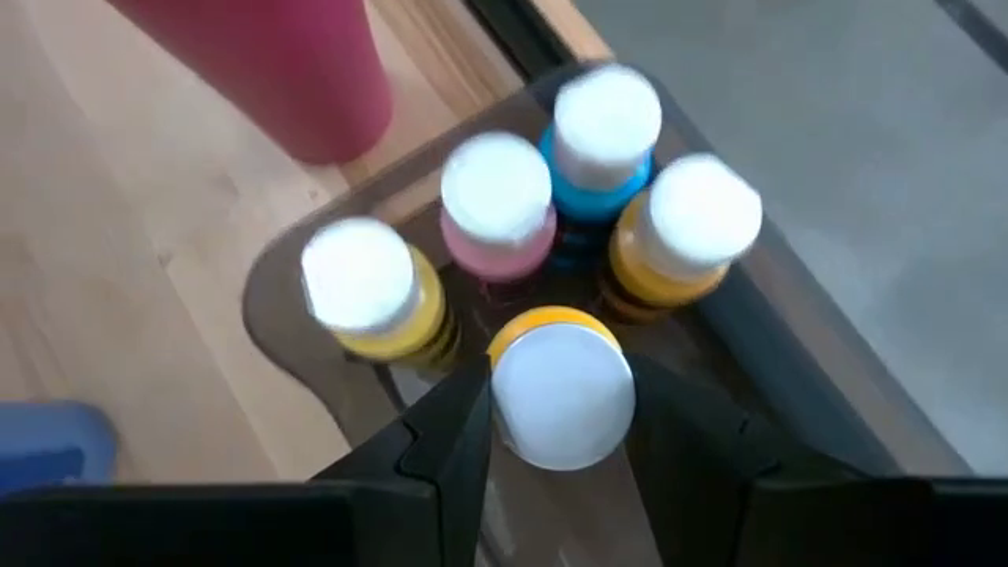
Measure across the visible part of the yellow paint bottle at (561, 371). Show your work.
True span: about 3.3 cm
Opposite edges: (556, 306), (570, 470)
Span in the image = sqrt((570 - 556)^2 + (470 - 306)^2) = 165 px
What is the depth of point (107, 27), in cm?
25.3
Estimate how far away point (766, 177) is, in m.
1.16
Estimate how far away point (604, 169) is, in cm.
12.9
